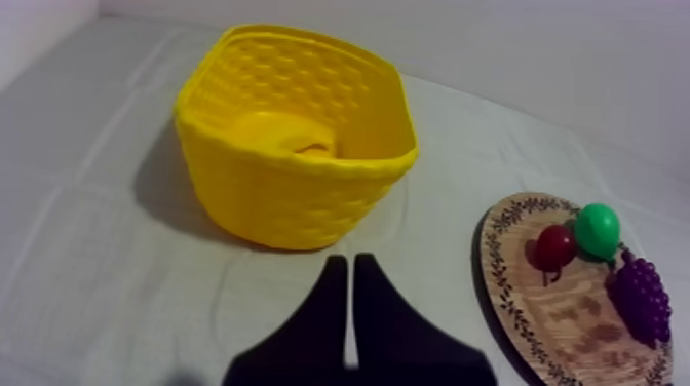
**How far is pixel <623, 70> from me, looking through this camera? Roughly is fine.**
~26 inches.

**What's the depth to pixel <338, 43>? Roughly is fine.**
~17 inches.

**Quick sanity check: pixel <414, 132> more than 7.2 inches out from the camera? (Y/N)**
Y.

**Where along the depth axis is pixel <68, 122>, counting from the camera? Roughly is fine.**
~16 inches.

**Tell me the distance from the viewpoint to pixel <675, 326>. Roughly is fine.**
~15 inches.

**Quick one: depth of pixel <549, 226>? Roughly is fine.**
~18 inches.

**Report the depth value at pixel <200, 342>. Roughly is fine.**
~10 inches.

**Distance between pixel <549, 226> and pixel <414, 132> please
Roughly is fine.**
~10 inches.

